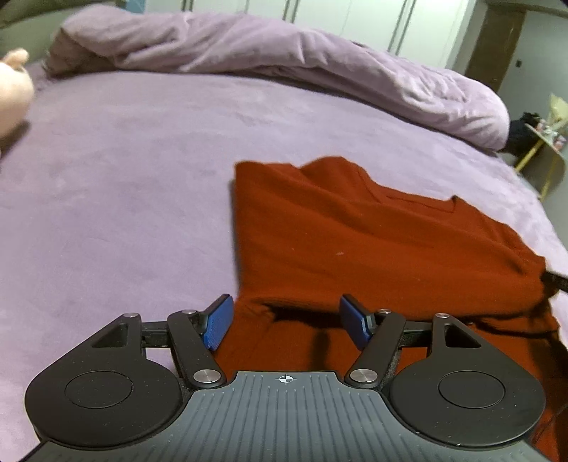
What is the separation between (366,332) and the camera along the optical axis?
0.325ft

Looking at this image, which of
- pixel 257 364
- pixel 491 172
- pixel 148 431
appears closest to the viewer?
pixel 148 431

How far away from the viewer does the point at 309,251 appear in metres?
0.224

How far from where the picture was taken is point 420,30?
4.407 ft

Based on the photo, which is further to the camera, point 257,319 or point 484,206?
point 484,206

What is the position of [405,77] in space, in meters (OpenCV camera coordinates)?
(0.332, -0.440, 0.587)

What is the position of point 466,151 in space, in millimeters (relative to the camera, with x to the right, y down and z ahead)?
(517, -244, 604)

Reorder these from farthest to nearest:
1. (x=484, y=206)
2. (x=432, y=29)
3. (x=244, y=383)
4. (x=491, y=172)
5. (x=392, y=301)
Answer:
(x=432, y=29) → (x=491, y=172) → (x=484, y=206) → (x=392, y=301) → (x=244, y=383)

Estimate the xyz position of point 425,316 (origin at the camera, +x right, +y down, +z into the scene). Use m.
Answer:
(0.106, 0.060, 0.176)

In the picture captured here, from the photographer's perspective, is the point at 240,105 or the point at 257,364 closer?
the point at 257,364

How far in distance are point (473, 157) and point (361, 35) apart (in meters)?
1.550

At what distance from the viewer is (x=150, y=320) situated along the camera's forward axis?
164mm

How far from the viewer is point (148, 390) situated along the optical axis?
0.169 feet

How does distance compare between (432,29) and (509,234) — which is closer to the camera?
(509,234)

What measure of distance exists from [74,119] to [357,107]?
63.7 centimetres

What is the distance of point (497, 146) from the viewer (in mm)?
664

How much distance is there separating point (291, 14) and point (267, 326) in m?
2.088

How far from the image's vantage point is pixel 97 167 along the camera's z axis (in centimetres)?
26.1

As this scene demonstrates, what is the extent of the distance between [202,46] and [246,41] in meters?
0.125

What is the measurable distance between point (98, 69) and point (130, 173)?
68.8 cm

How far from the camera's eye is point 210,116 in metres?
0.403

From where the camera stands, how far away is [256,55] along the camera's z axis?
0.572 meters

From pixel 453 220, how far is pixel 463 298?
16.1 centimetres
